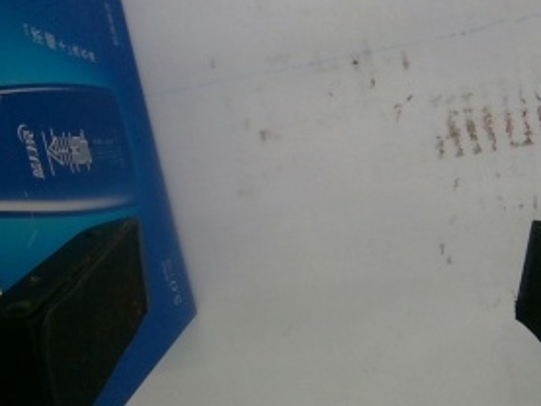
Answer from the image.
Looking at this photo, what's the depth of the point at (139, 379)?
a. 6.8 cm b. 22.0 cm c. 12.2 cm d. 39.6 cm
b.
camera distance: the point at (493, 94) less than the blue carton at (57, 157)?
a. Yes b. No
b.
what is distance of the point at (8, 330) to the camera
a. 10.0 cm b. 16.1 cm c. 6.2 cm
c.
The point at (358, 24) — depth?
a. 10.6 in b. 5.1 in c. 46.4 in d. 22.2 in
a.
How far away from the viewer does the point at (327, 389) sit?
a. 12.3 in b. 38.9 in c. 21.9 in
a.
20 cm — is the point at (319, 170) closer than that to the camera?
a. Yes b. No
b.
